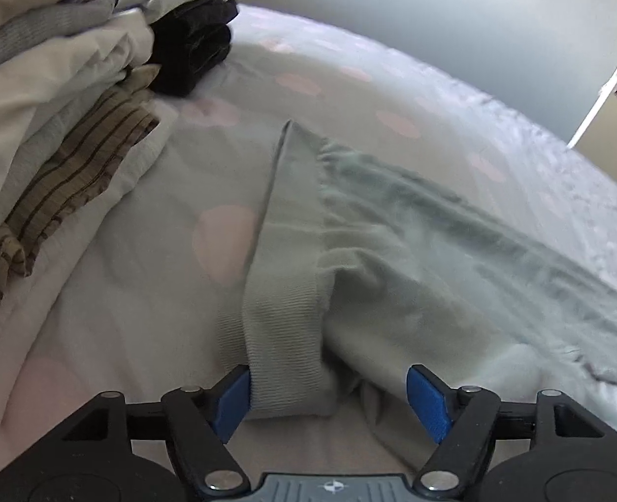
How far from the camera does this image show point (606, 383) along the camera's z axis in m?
0.263

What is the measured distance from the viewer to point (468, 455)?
0.063 metres

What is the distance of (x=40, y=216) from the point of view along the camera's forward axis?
148 millimetres

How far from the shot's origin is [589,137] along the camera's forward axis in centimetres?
157.8

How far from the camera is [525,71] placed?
154.7cm

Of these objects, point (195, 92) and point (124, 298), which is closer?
point (124, 298)

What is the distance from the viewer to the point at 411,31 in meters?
1.576

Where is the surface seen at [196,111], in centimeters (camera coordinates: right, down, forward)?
(-12.1, -15.1, 36.2)

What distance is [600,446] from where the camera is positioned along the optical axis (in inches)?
2.07

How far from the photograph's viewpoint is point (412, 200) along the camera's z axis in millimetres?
330

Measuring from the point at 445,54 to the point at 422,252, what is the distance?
1.783m

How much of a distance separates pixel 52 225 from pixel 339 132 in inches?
13.09

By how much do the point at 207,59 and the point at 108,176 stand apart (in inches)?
11.06

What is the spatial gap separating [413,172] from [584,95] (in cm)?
196.6

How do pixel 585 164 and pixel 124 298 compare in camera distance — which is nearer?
pixel 124 298

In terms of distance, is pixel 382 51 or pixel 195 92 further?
pixel 382 51

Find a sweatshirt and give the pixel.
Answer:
(429, 261)

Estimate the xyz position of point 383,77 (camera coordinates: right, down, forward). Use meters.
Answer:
(0.145, -0.351, 0.671)
